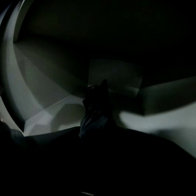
Estimate how far pixel [54, 67] lies from pixel [146, 131] in the physical scene.
Answer:
Somewhere around 33.1 cm.
How far into the scene is pixel [58, 64], counting from the camera?
Answer:
Looks like 15.7 cm.
For the log: distance between pixel [55, 124] and pixel [63, 59]?
Answer:
Roughly 21.0 cm.
Between pixel [136, 121] and pixel [55, 124], which is further from where the shot was taken?
Answer:
It's pixel [136, 121].
Which of pixel [59, 71] and pixel [54, 67] is at the greater distance from the camera?
Answer:
Pixel [59, 71].
